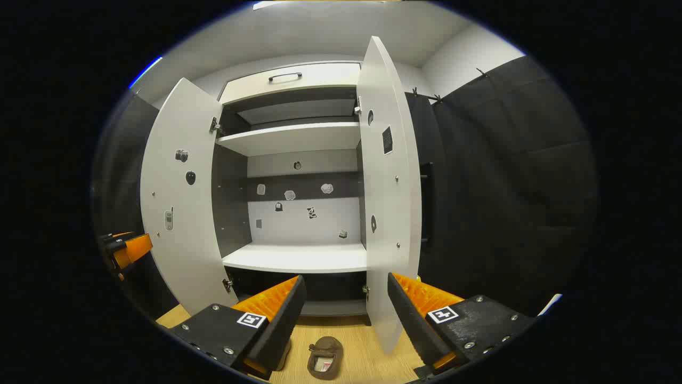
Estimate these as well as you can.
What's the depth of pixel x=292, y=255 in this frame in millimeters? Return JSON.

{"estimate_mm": 572}

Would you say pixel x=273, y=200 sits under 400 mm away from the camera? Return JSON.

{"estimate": false}

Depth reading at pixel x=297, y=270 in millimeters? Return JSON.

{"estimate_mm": 457}

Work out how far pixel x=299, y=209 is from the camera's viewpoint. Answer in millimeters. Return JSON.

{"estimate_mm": 778}

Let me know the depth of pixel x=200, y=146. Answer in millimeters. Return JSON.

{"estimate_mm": 396}

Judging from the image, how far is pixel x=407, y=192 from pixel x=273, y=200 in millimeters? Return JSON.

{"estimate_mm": 697}

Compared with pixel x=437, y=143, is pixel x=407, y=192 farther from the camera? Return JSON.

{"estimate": false}

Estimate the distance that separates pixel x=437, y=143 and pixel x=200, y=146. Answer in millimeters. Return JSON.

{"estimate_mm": 1376}

